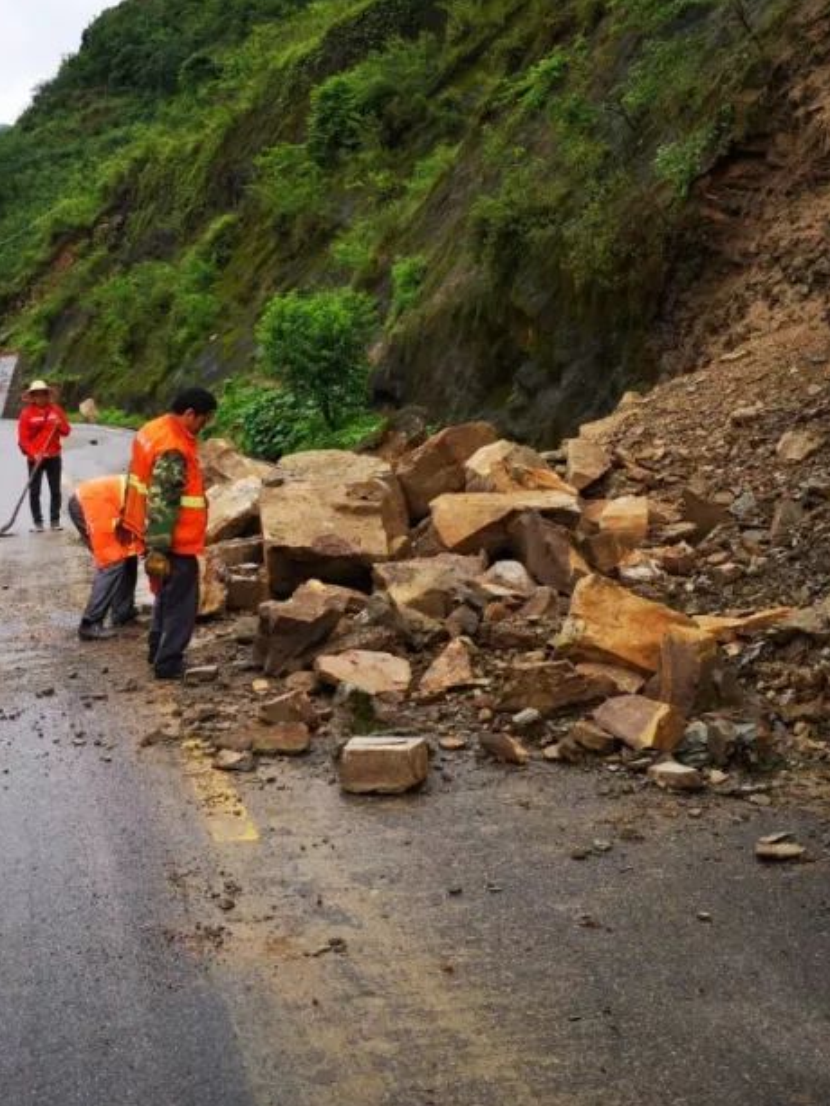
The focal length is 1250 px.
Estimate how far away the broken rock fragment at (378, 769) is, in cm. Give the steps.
Edge pixels: (337, 766), (430, 765)
Real span ≈ 37.1 cm
Span in pixels = sqrt((430 - 337)^2 + (766 - 765)^2) = 93 px
Distance from the camera = focal length * real span / span in pixels = 1250 * 37.1 / 93 = 498.7 cm
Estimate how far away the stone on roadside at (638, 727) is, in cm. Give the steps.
Edge pixels: (594, 710), (679, 737)
Real span ≈ 37.0 cm
Span in pixels = sqrt((679 - 594)^2 + (737 - 710)^2) = 89 px
Distance from the camera = focal length * real span / span in pixels = 1250 * 37.0 / 89 = 519.7 cm
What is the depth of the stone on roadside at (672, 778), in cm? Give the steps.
Edge pixels: (647, 771), (705, 782)
Real span ≈ 23.0 cm
Span in pixels = sqrt((705 - 647)^2 + (782 - 771)^2) = 59 px
Distance from the camera = focal length * real span / span in pixels = 1250 * 23.0 / 59 = 487.3 cm
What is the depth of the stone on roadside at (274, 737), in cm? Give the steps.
Edge pixels: (245, 736), (312, 736)
Real span ≈ 29.6 cm
Span in pixels = 312 - 245 = 67 px
Distance from the camera = focal length * real span / span in pixels = 1250 * 29.6 / 67 = 552.2 cm
